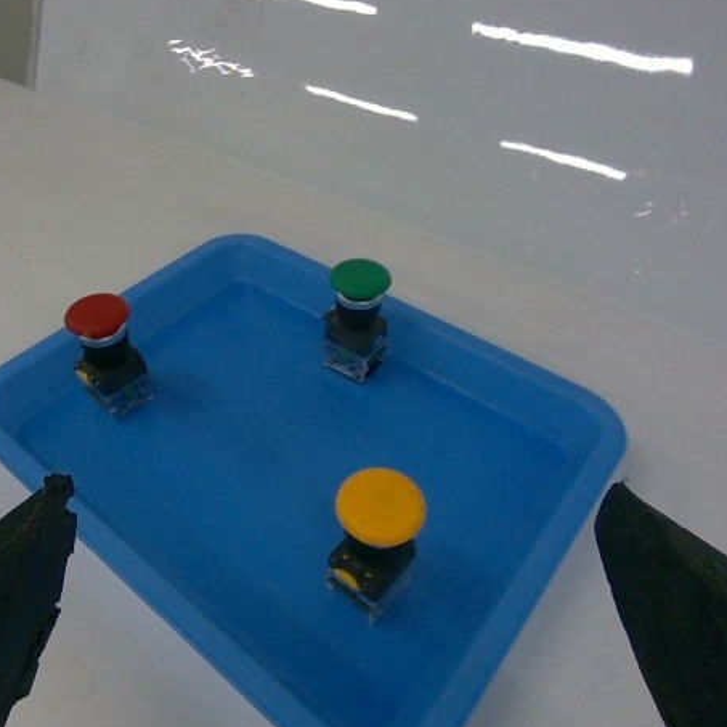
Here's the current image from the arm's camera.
forward distance from fingertips along the gripper's axis to the yellow button at pixel (381, 504): 13.1 centimetres
forward gap from fingertips along the gripper's axis to the red button at pixel (100, 315): 26.0 centimetres
the yellow button at pixel (381, 504) left-right relation to gripper: right
the red button at pixel (100, 315) lateral side relative to the gripper: left
